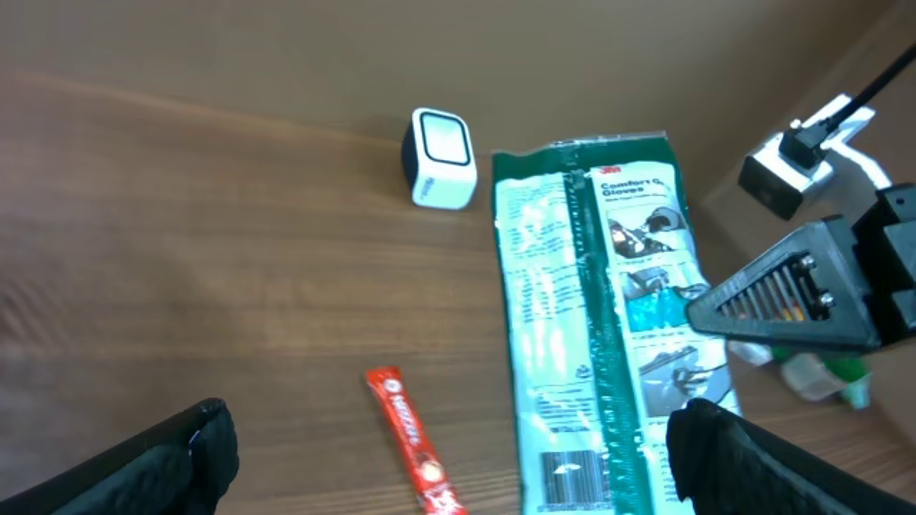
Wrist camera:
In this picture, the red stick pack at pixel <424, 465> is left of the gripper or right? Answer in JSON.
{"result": "left"}
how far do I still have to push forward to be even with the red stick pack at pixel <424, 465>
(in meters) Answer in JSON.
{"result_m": 0.200}
